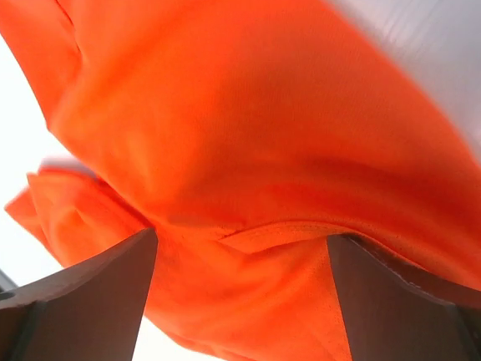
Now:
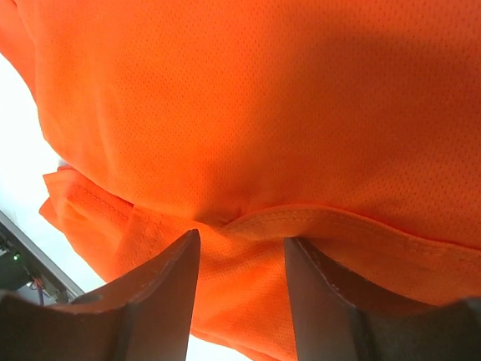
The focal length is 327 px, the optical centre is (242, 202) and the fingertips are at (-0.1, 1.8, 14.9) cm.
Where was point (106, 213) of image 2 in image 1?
[113, 224]
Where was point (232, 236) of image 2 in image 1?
[234, 250]
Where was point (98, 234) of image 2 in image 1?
[91, 243]
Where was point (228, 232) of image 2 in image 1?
[229, 246]
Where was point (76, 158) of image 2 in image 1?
[105, 168]
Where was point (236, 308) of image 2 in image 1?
[241, 317]
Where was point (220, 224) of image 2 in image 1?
[222, 236]
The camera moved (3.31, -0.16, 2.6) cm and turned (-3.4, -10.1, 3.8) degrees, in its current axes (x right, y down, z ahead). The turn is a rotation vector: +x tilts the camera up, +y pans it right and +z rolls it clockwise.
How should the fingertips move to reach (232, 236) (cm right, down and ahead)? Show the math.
Same point in image 1: (234, 250)
Lens distortion: small
With the camera's turn undone = (234, 250) rotated by (3.4, 10.1, -3.8) degrees = (294, 229)
Disparity in x = 294 - 232 = 62 px
Pixels from centre = 294 - 242 = 52 px
Depth = (focal length * move right - pixels from centre * move ahead) / disparity = (327 * 3.31 - 52 * 2.6) / 62 = (1082.37 - 135.2) / 62 = 947.17 / 62 = 15.3 cm
Right of the camera = (x - centre x) * depth / focal length = (232 - 242) * 15.3 / 327 = -0.5 cm
Down from the camera = (y - centre y) * depth / focal length = (236 - 202) * 15.3 / 327 = 1.6 cm
Offset = (right, down, depth) - fingertips = (-0.5, 1.6, 15.3) - (-0.1, 1.8, 14.9) = (-0.4, -0.2, 0.4) cm
Between the fingers? yes
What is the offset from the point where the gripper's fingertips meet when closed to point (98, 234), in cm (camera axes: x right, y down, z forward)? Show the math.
Same point in image 1: (91, 243)
Lens distortion: small
With the camera's turn undone = (91, 243) rotated by (3.4, 10.1, -3.8) degrees = (159, 229)
Disparity in x = 159 - 98 = 61 px
Pixels from centre = 159 - 242 = -83 px
Depth = (focal length * move right - pixels from centre * move ahead) / disparity = (327 * 3.31 - (-83) * 2.6) / 61 = (1082.37 - (-215.8)) / 61 = 1298.17 / 61 = 21.3 cm
Right of the camera = (x - centre x) * depth / focal length = (98 - 242) * 21.3 / 327 = -9.4 cm
Down from the camera = (y - centre y) * depth / focal length = (234 - 202) * 21.3 / 327 = 2.1 cm
Offset = (right, down, depth) - fingertips = (-9.4, 2.1, 21.3) - (-0.1, 1.8, 14.9) = (-9.3, 0.3, 6.4) cm
Between the fingers? no
